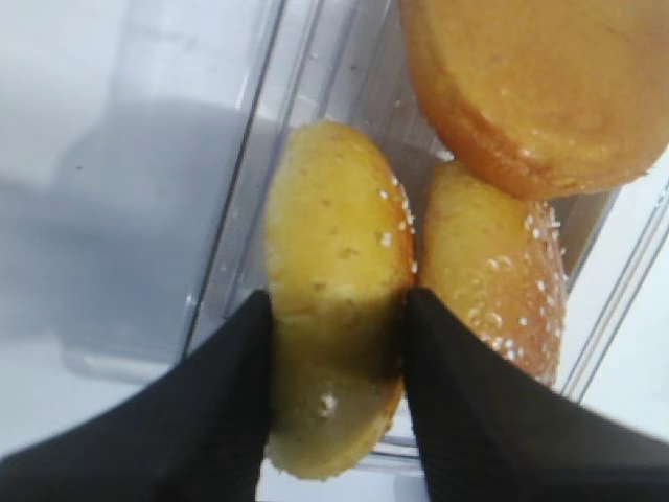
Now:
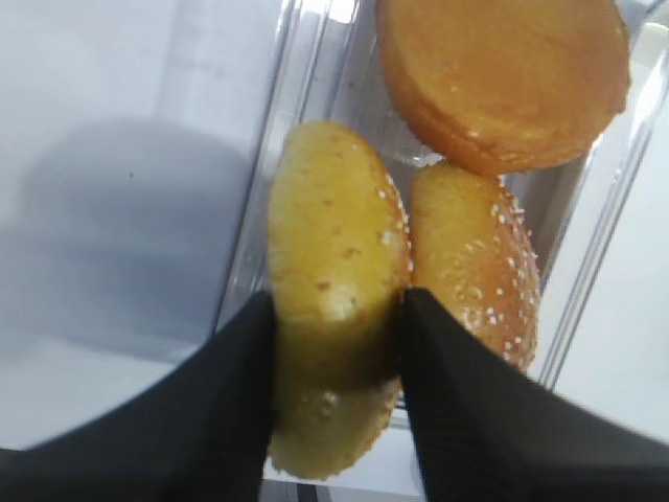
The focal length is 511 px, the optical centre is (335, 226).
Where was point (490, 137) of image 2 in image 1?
[545, 157]
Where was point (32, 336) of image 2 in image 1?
out of view
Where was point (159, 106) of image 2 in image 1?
[113, 84]
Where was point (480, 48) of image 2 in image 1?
[535, 39]
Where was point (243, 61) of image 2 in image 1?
[221, 31]
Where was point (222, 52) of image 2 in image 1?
[194, 19]
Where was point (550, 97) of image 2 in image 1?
[613, 106]
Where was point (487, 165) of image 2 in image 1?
[536, 190]
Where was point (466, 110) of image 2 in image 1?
[517, 121]
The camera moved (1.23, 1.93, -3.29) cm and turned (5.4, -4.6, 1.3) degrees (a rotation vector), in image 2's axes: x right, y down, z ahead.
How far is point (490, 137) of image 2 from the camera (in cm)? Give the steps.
In image 1: (545, 157)
Lens distortion: small
Without the rotation = (545, 157) rotated by (-5.4, 4.6, -1.3) degrees = (591, 199)
Shift in x = 591 - 490 = 101 px
Pixels from centre = 591 - 335 = 256 px
Depth = (focal length × move right - pixels from centre × move ahead) / shift = (511 × 1.23 - 256 × (-3.29)) / 101 = (628.53 - (-842.24)) / 101 = 1470.77 / 101 = 14.6 cm
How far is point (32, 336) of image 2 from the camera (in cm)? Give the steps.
In image 1: out of view, so can't triangulate
Estimated depth ≈ 20.4 cm
